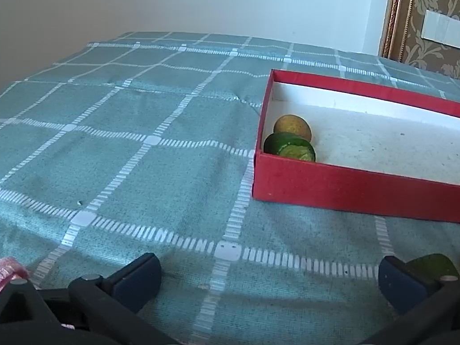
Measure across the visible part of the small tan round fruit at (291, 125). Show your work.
Physical size ≈ 2.7 cm
Edge pixels: (276, 121), (310, 130)
Apparent size = √((310 − 276)² + (130 − 121)²) = 35 px
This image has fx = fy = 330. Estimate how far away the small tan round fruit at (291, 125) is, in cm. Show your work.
Depth = focal length × physical size ÷ apparent size = 330 × 2.7 ÷ 35 = 25.5 cm
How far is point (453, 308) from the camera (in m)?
0.078
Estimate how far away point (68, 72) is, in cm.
39.1
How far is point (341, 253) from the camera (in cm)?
17.8
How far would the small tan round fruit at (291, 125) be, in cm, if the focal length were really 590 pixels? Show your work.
Depth = focal length × physical size ÷ apparent size = 590 × 2.7 ÷ 35 = 45.5 cm
